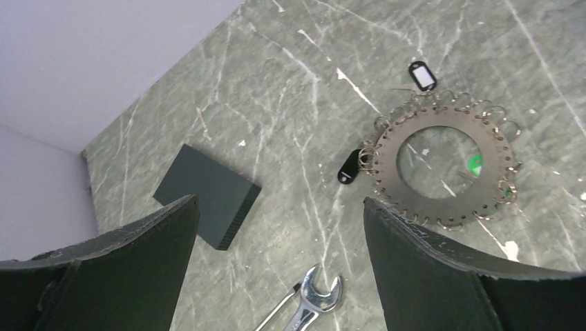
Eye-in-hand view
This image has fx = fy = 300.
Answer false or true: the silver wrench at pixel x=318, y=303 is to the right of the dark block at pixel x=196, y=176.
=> true
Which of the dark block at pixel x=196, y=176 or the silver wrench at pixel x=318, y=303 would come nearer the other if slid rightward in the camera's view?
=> the dark block
